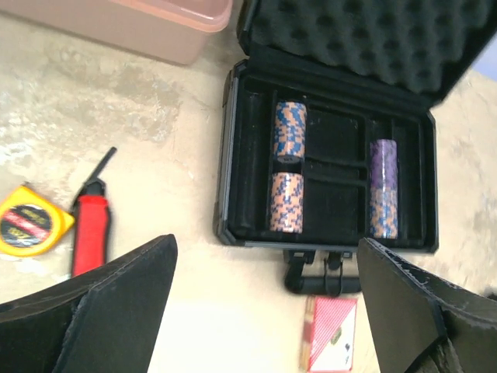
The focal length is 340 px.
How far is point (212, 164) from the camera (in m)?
0.408
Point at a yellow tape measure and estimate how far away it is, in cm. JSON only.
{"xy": [28, 224], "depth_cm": 30.5}
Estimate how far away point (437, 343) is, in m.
0.073
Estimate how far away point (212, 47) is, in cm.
42.7
